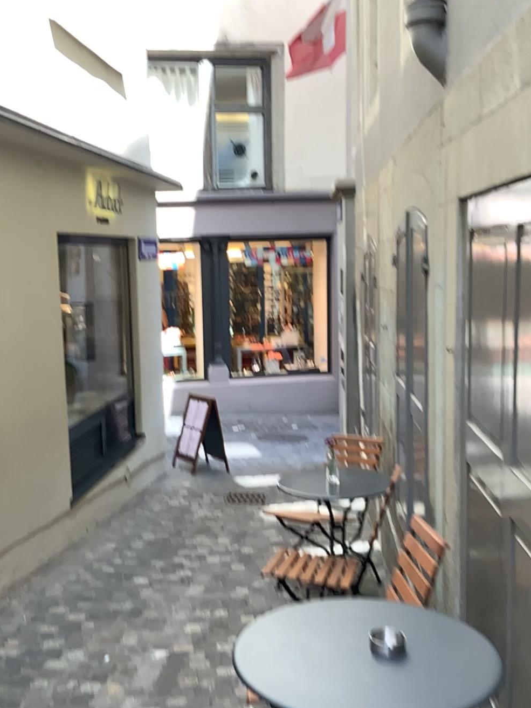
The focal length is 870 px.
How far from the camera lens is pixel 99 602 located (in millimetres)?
4745

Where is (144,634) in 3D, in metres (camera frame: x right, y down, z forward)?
(-0.60, 1.40, 4.25)

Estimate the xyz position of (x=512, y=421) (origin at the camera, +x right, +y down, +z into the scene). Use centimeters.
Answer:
(63, 17, 221)

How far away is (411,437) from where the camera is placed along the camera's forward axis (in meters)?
4.60

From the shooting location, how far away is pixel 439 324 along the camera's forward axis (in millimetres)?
3114

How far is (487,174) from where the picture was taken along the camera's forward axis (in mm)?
2341

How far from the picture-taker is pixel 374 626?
1.97 metres

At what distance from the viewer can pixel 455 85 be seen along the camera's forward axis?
2.79 meters

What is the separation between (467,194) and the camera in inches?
103

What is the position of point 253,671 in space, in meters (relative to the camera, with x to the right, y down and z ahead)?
(-0.03, 0.68, 1.83)

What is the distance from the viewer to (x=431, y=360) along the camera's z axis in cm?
327

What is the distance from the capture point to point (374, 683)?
1768 mm
